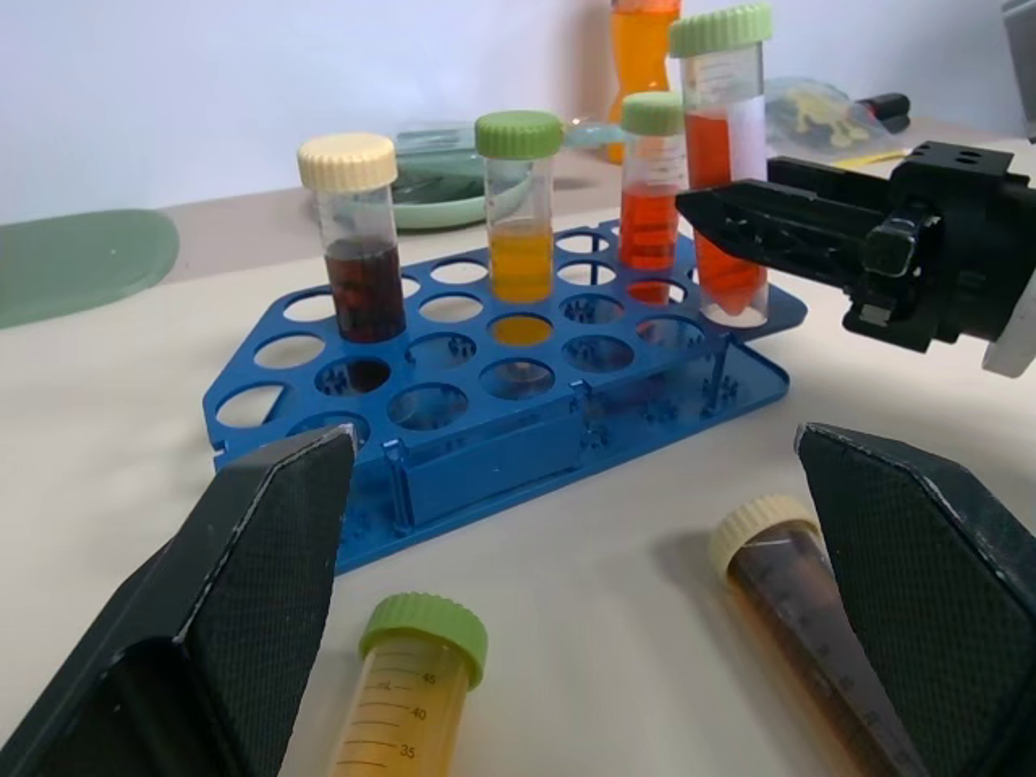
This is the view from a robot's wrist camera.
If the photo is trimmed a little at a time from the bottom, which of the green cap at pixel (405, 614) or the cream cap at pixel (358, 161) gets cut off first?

The green cap

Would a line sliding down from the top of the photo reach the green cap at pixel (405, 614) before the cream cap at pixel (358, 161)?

No

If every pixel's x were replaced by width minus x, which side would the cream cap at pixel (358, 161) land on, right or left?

Right

